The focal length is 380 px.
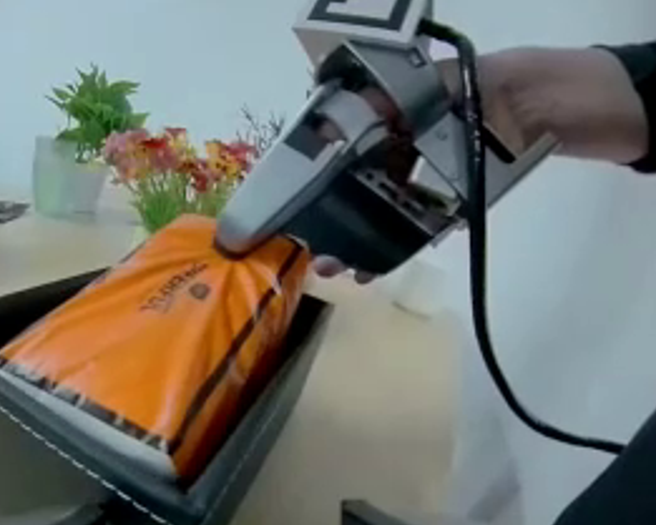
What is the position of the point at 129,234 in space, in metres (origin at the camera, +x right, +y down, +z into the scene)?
(-0.340, -0.058, 0.602)

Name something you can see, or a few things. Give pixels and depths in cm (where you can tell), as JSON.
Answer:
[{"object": "pack", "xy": [167, 317]}, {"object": "box", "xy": [51, 433], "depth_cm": 7.8}]

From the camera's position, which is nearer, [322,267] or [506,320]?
[322,267]

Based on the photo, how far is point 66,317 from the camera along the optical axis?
0.116m

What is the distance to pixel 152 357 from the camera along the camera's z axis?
116 millimetres

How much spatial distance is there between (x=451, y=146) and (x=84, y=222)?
0.638 m

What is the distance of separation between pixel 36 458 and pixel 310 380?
0.905 feet

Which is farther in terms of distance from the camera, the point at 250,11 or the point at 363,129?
the point at 250,11

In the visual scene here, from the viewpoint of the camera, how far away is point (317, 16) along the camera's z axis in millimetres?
197

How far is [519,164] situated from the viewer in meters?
0.202

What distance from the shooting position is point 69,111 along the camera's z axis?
0.606 m

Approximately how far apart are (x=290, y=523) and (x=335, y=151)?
7.83 inches

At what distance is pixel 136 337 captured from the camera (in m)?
0.120

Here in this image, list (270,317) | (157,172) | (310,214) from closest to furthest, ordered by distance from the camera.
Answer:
1. (270,317)
2. (310,214)
3. (157,172)

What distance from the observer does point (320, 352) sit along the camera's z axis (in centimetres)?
40.9

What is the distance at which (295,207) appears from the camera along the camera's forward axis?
197 mm

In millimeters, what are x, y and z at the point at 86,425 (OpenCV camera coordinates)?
(-69, 47, 88)

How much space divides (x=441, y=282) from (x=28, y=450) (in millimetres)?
688
